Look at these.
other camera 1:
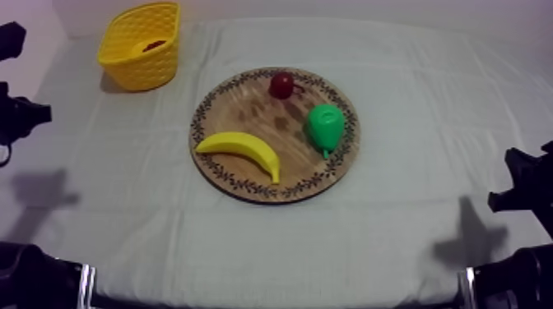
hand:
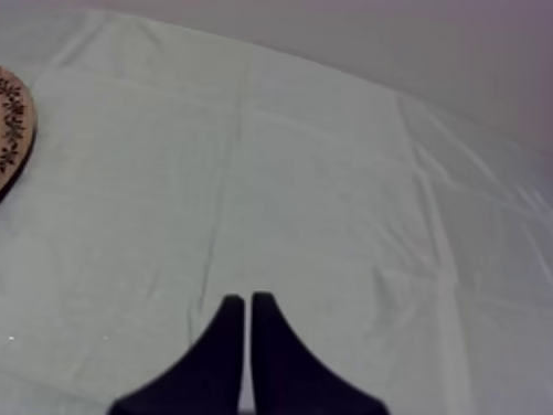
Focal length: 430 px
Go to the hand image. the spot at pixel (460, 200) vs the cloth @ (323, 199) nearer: the cloth @ (323, 199)
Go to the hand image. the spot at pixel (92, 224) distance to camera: 0.317 metres
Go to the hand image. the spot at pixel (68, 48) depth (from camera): 0.487 metres
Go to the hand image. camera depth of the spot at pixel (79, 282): 0.278 metres
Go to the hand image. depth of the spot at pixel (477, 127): 0.632 metres
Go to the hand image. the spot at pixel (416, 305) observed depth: 0.343 metres
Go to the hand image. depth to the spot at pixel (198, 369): 0.069 metres
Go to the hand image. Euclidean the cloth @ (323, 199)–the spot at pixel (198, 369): 0.346 metres
